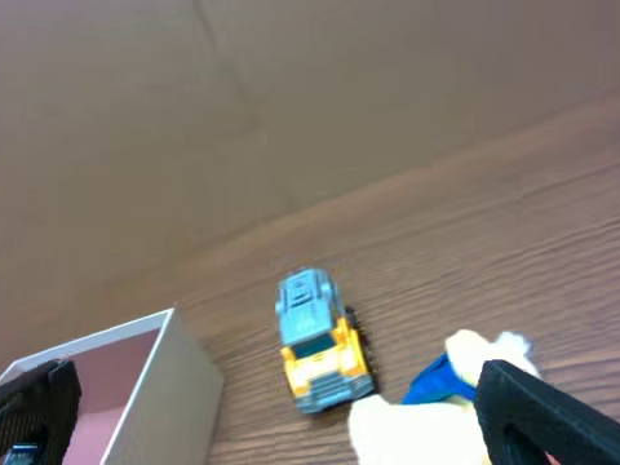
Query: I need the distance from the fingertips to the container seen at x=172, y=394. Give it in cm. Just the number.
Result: 24.0
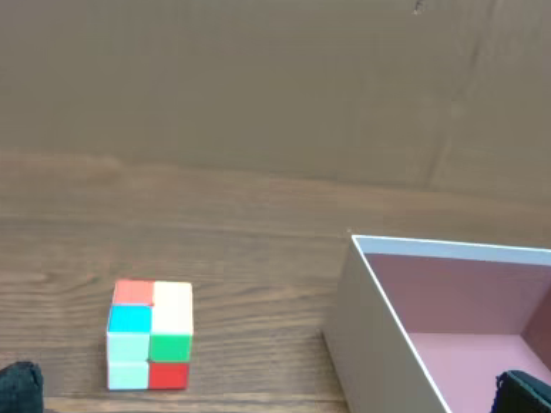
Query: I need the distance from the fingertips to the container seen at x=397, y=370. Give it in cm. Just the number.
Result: 17.0
